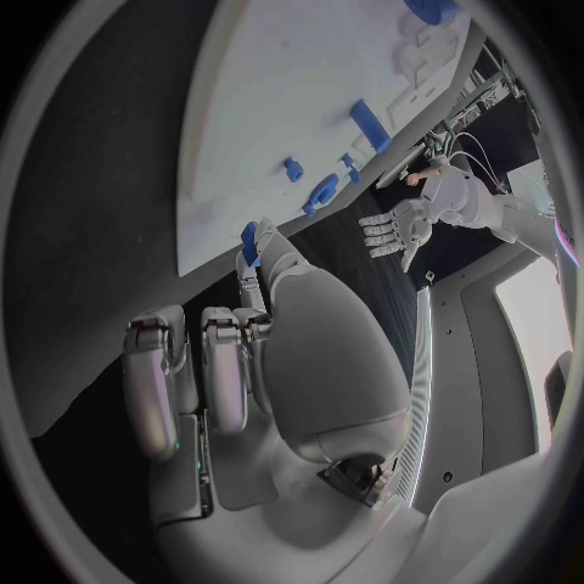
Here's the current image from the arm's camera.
The distance from the camera to the spot at pixel (268, 138) is 3.3 inches.
The z-distance from the camera to the spot at pixel (166, 276) is 6.2 inches.
The spot at pixel (381, 127) sits 3.6 inches from the camera.
In terms of distance to the camera, between the spot at pixel (264, 166) and the spot at pixel (408, 355) the larger belongs to the spot at pixel (408, 355).
